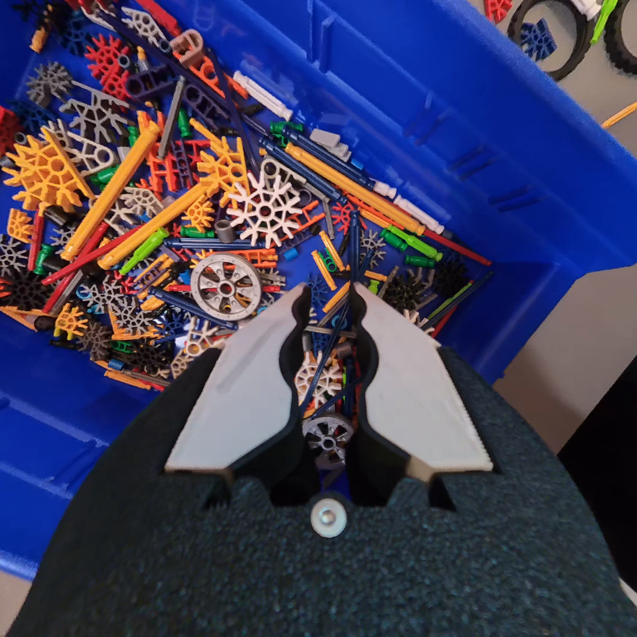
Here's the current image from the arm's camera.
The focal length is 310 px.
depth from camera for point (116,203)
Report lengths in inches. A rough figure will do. 7
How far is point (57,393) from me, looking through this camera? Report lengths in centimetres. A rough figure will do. 16
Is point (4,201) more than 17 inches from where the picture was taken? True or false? False.
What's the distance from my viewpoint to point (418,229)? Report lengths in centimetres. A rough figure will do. 17
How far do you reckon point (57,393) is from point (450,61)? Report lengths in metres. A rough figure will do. 0.22
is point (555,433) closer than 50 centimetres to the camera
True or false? True.
